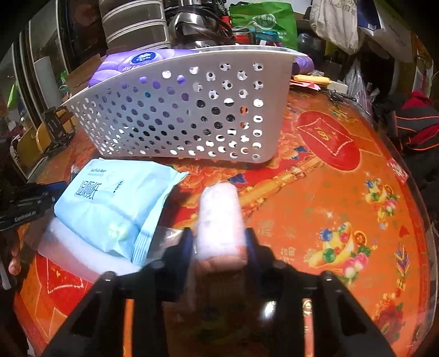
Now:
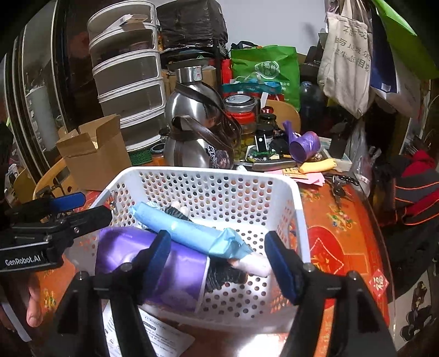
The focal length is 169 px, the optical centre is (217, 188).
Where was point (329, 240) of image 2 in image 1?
[332, 122]
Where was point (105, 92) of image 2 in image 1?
[114, 32]
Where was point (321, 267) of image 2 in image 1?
[327, 135]
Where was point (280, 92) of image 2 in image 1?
[277, 39]
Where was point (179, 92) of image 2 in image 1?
[181, 11]
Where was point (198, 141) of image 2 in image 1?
[196, 42]
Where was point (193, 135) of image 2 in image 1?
[192, 38]
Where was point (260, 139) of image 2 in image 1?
hidden
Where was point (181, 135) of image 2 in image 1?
[183, 39]
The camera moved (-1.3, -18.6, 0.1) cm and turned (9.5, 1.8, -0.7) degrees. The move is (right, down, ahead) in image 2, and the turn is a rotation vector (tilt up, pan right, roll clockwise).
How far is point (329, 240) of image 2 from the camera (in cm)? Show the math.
Same point in image 1: (332, 122)
Lens distortion: too large to triangulate
Depth: about 27.3 cm
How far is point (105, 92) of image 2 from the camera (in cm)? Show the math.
Same point in image 1: (114, 32)
Lens distortion: too large to triangulate
Depth: about 36.9 cm
